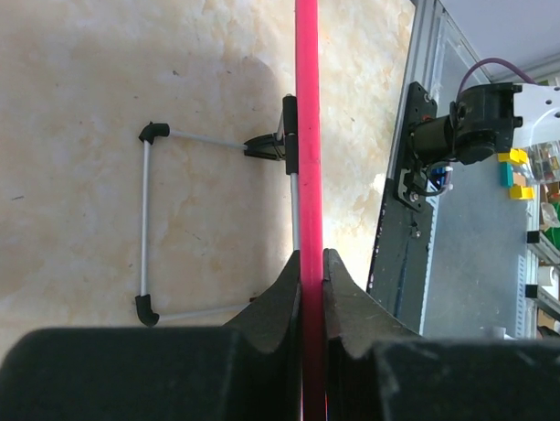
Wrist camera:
Is the surface at (42, 84) nearer to the camera than the surface at (422, 105), or the other way round? surface at (42, 84)
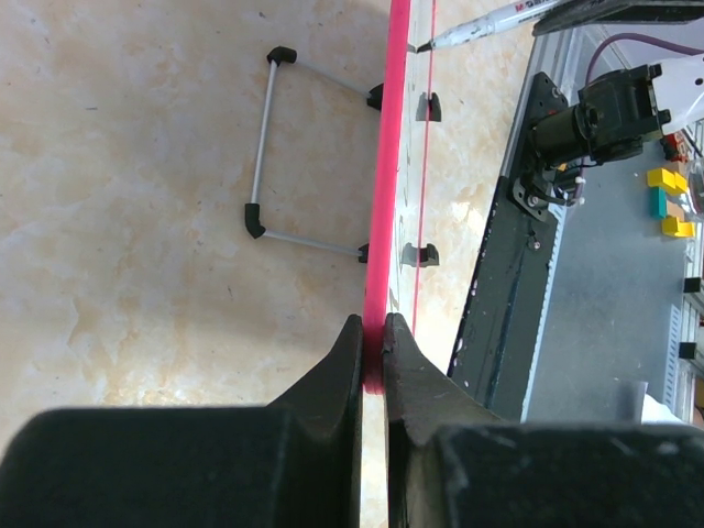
Is the surface at (410, 288) nearer to the camera than the surface at (673, 218), or the other way round? surface at (410, 288)
